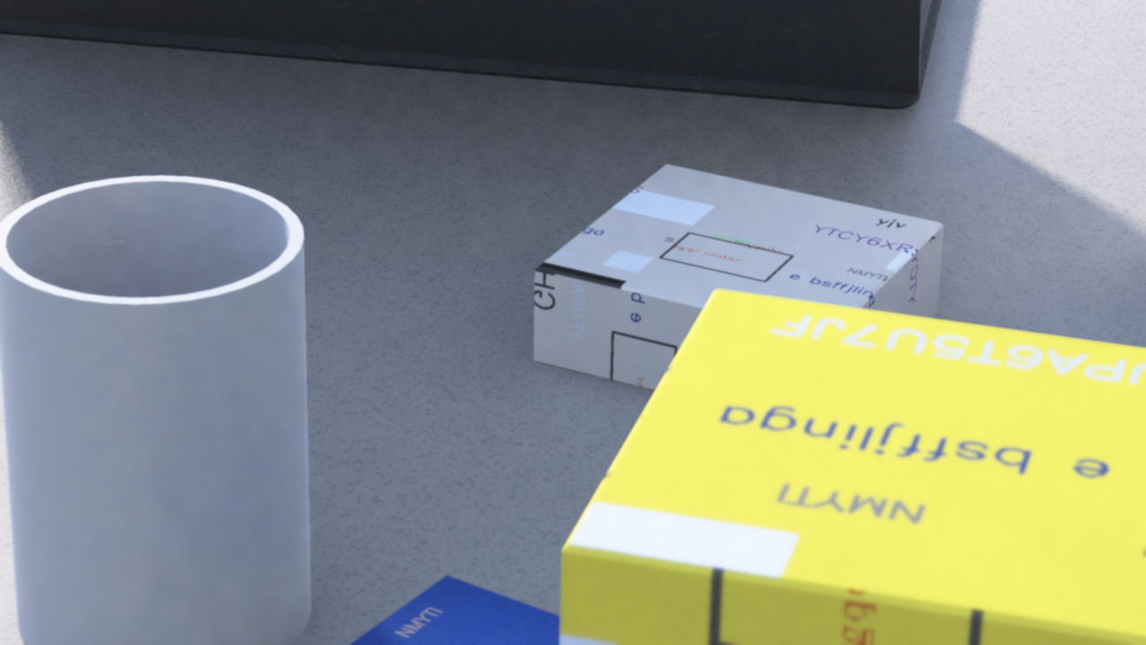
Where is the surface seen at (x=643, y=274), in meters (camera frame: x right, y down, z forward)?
(0.019, -0.013, 0.849)

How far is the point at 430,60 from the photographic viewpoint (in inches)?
41.50

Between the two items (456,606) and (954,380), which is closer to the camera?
(954,380)

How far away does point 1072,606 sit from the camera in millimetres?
354

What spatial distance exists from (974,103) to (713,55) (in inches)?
3.47

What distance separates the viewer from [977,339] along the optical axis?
1.359 feet

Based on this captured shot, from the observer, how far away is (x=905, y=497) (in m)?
0.376

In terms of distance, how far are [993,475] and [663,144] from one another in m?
0.628

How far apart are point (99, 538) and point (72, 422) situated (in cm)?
2.8

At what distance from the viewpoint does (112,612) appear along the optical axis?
70.7 centimetres

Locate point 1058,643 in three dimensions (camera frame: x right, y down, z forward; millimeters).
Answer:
(54, 35, 351)

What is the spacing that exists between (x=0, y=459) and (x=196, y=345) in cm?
14.8

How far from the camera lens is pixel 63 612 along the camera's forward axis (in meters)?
0.713

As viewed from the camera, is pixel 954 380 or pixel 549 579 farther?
pixel 549 579

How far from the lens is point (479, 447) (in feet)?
2.692

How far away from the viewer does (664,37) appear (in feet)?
3.360

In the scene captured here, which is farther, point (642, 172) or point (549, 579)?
point (642, 172)

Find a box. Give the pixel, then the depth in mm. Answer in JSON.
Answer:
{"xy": [706, 245], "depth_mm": 867}
